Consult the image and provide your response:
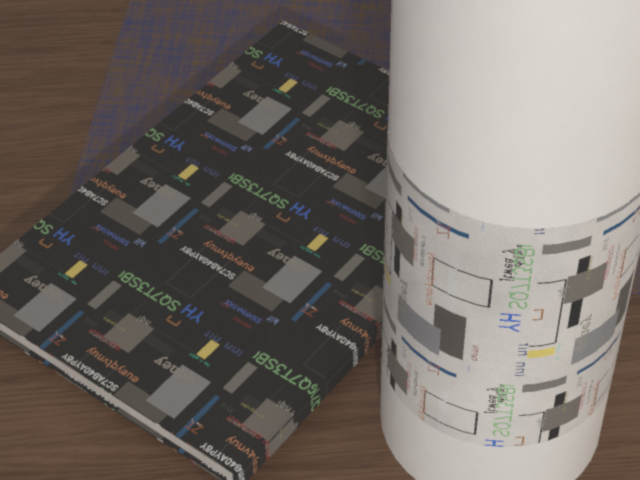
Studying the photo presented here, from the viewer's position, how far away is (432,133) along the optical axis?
1.429 ft

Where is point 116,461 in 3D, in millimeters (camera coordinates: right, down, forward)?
(-80, 87, 575)

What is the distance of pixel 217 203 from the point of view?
0.653m

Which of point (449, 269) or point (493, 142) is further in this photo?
point (449, 269)

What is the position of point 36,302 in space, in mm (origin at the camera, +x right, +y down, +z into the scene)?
(-119, 26, 615)

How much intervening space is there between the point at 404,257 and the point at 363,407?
121mm

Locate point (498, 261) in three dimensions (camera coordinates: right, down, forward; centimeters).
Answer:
(5.6, 0.7, 45.8)

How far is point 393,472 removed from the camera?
1.870 ft

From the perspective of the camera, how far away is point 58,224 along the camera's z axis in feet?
2.117

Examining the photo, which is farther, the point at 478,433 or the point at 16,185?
the point at 16,185

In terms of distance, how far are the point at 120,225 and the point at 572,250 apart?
9.93 inches

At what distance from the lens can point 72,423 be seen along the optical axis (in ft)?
1.929

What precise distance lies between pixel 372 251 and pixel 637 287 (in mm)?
115

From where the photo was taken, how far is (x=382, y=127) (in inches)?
26.97

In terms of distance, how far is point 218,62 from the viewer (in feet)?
2.416

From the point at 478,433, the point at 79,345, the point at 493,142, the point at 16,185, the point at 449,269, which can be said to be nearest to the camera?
the point at 493,142

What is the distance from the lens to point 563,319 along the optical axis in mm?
480

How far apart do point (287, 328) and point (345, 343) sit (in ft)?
0.083

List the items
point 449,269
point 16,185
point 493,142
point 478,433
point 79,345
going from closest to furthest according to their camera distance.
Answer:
1. point 493,142
2. point 449,269
3. point 478,433
4. point 79,345
5. point 16,185

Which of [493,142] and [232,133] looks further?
[232,133]

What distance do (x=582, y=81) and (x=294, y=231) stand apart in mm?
255

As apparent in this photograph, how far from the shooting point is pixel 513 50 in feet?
1.301

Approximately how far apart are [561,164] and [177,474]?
223mm
